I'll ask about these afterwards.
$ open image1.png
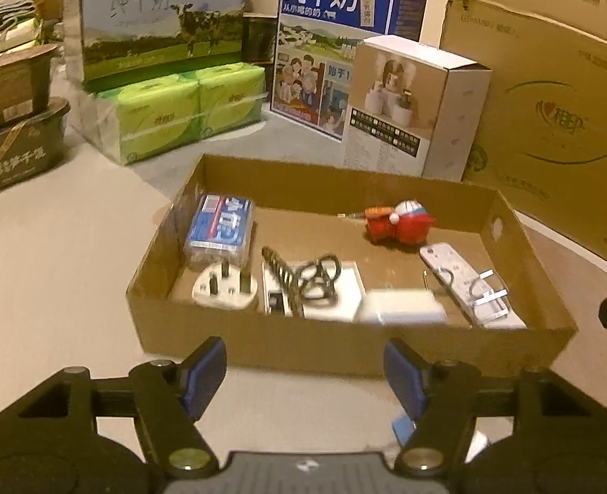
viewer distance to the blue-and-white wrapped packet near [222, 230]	13.9 inches.
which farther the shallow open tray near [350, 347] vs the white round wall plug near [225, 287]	The white round wall plug.
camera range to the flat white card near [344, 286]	14.0 inches.
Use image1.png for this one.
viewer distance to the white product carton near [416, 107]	16.6 inches.
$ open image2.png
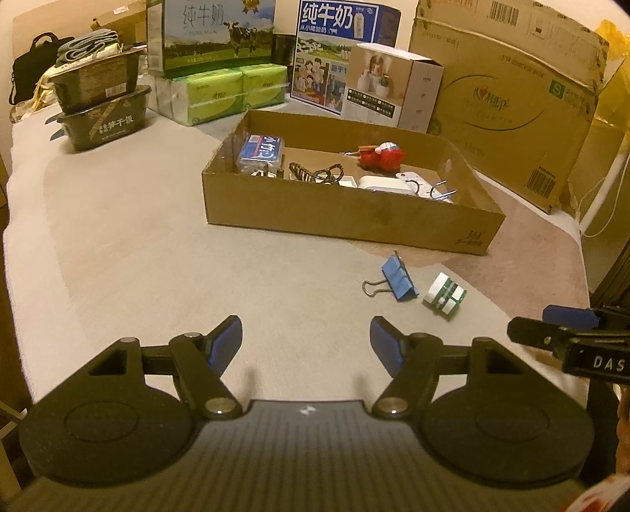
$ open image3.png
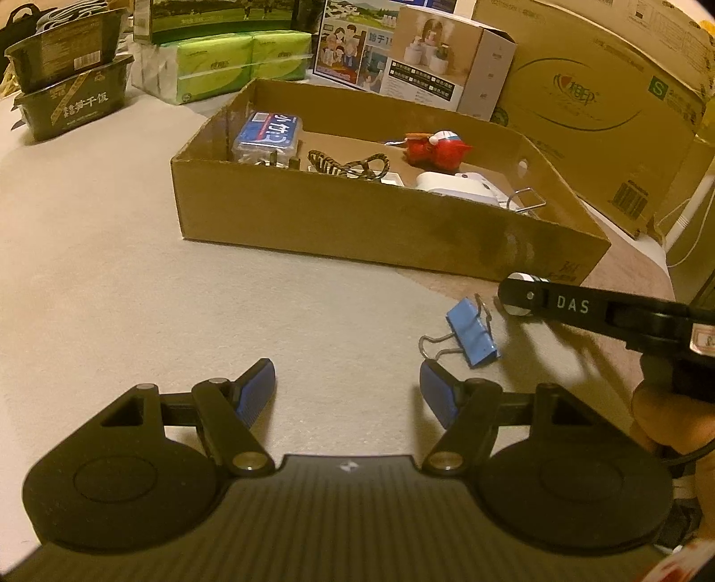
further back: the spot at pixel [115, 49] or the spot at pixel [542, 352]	The spot at pixel [115, 49].
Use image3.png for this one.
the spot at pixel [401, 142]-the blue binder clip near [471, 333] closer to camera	The blue binder clip near [471, 333].
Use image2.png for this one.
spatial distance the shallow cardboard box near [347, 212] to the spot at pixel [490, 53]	17.7 inches.
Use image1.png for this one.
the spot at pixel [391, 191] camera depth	16.7 inches.
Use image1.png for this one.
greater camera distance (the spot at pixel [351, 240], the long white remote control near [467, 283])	The spot at pixel [351, 240].
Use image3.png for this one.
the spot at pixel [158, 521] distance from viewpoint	1.5 inches.
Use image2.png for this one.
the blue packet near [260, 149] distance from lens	14.8 inches.
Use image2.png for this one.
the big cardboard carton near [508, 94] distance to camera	15.4 inches.
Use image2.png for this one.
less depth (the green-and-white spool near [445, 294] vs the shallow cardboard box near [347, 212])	The green-and-white spool.
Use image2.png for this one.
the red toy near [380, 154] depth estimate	16.2 inches.
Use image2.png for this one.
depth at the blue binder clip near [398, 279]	10.4 inches.
